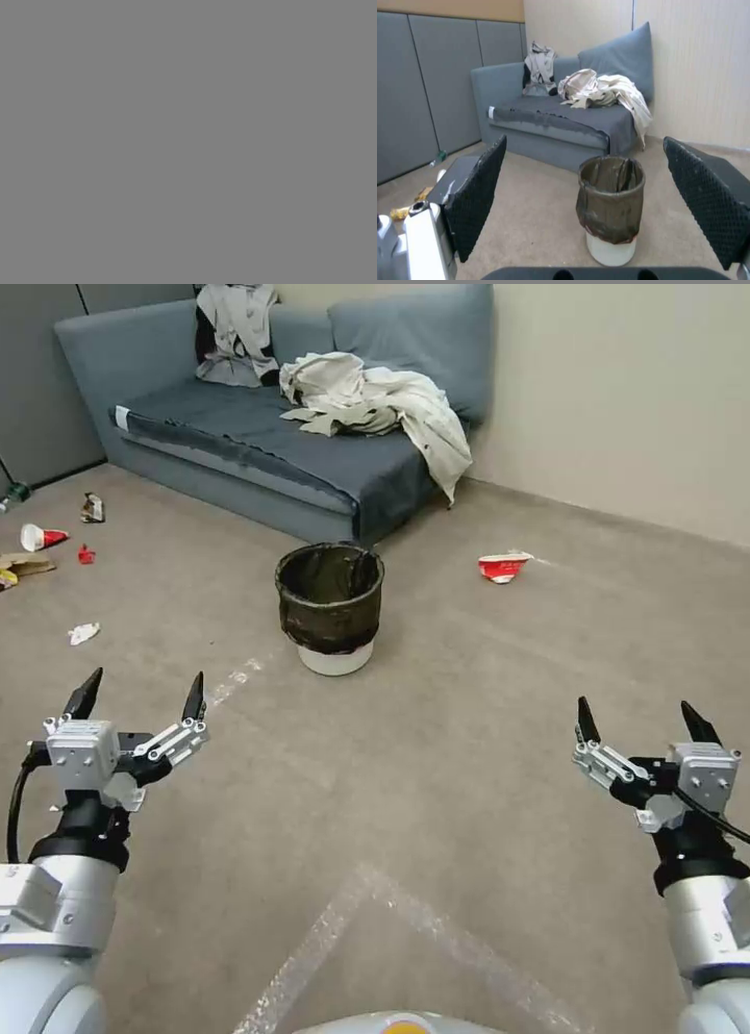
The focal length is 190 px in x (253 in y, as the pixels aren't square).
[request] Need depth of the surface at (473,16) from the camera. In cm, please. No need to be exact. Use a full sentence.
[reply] The image puts the surface at (473,16) at a depth of 186cm.
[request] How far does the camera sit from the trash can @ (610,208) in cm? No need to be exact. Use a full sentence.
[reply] The distance between the lens and the trash can @ (610,208) is 64cm.
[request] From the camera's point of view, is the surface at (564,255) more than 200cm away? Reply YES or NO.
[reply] NO
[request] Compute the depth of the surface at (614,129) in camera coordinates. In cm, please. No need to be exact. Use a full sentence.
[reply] The distance between the lens and the surface at (614,129) is 113cm.
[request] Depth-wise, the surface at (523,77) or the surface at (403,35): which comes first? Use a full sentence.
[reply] Measured from the camera, the closer of the surface at (523,77) and the surface at (403,35) is the surface at (403,35).
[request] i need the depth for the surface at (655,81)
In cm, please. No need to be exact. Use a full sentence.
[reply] Relative to the camera, the surface at (655,81) sits at a depth of 160cm.
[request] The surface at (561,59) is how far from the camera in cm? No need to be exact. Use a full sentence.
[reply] Looking through the camera, the surface at (561,59) is about 190cm away.
